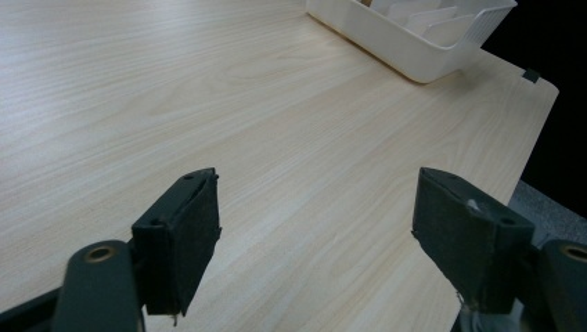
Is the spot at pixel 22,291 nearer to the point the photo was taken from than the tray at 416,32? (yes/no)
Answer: yes
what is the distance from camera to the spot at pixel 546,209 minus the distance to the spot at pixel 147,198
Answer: approximately 84.3 cm
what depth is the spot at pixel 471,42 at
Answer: approximately 34.3 cm
